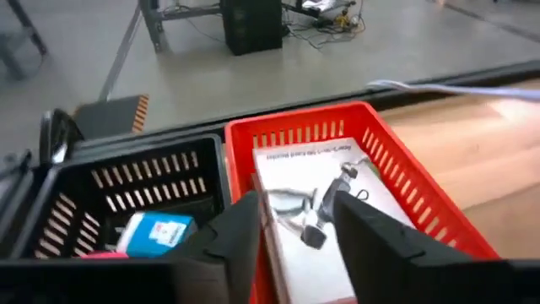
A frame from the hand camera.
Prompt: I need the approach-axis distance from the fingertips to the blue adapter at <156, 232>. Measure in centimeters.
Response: Roughly 4.5 centimeters.

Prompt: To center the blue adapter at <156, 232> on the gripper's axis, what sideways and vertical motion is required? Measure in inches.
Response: Shift 3.2 inches left and 1.9 inches down.

